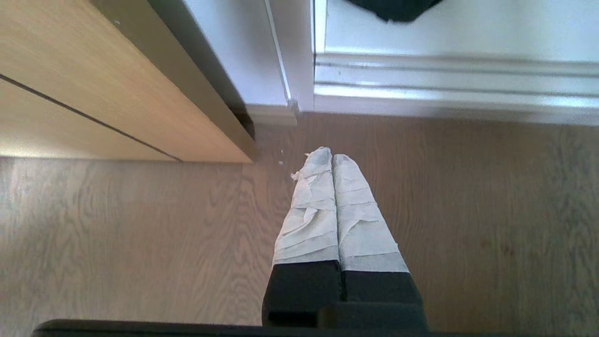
Question: The light wooden cabinet located at column 94, row 84 — depth, in cm? No need to be exact. Tell me briefly.
Answer: Roughly 29 centimetres from the viewpoint.

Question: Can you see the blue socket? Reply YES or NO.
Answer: NO.

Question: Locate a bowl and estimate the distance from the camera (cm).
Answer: I can't see the bowl here.

